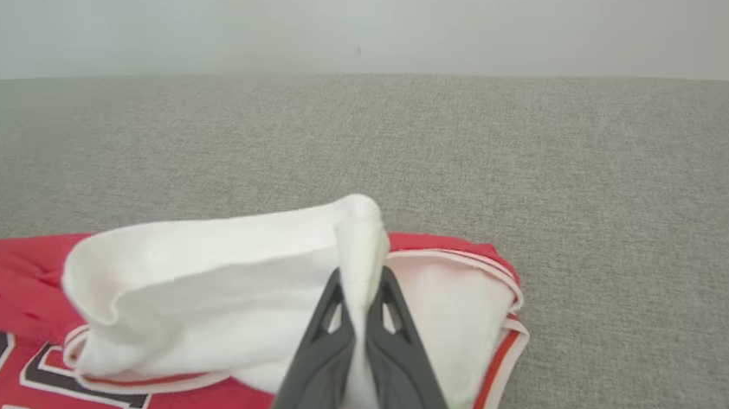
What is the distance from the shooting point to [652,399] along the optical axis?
14.9cm

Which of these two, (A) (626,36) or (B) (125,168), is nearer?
(B) (125,168)

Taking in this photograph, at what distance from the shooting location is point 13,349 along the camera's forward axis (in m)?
0.179

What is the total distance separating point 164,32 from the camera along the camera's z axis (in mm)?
657

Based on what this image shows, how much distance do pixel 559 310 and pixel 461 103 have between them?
0.554 ft

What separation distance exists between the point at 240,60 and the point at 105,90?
0.315 meters

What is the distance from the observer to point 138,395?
161mm

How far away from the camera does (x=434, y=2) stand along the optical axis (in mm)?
532

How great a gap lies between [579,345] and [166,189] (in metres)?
0.227

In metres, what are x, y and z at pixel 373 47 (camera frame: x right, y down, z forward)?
(0.012, -0.219, 0.597)

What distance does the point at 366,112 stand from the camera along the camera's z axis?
0.296 m

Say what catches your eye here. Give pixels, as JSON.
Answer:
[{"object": "white sleeve", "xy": [230, 268]}]

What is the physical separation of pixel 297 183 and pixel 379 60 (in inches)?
16.64

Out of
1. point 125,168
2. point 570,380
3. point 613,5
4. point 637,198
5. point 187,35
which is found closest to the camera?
point 570,380

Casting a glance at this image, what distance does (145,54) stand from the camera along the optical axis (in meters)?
0.697

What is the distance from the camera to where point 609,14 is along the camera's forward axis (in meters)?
0.494

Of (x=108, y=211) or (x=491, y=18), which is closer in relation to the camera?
(x=108, y=211)

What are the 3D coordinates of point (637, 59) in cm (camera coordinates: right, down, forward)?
(33.9, -18.1, 52.3)
